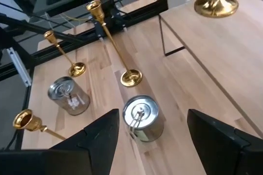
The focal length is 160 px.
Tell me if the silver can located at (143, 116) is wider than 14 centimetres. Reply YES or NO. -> NO
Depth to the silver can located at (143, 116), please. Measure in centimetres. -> Estimated at 31.2 centimetres.
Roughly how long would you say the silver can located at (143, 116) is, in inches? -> It measures roughly 4.4 inches.
